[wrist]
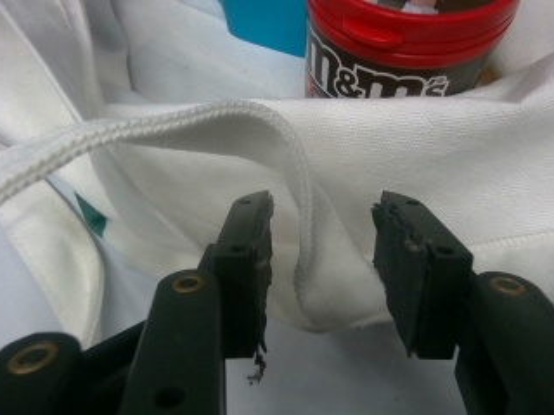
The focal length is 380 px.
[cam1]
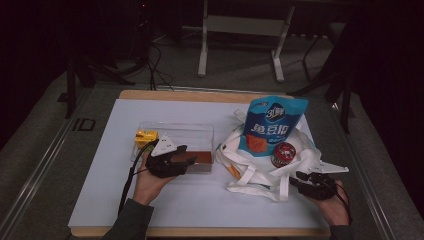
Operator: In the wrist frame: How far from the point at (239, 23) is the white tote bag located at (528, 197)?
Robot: 16.0 cm.
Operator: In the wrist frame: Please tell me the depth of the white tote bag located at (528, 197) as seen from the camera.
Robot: 9.8 cm.
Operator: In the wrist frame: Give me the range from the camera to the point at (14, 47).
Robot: 15.1 cm.
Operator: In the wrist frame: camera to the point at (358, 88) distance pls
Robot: 10.5 cm.
